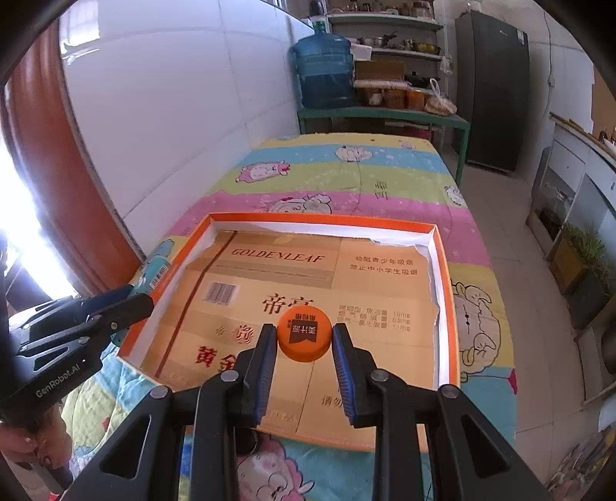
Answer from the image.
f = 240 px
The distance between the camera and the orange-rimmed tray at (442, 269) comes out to 7.9in.
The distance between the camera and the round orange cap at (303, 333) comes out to 4.7in.
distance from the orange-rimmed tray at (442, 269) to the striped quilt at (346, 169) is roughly 11.7in
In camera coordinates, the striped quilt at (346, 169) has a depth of 16.6in.
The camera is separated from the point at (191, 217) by 14.8in.
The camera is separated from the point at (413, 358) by 6.8in.
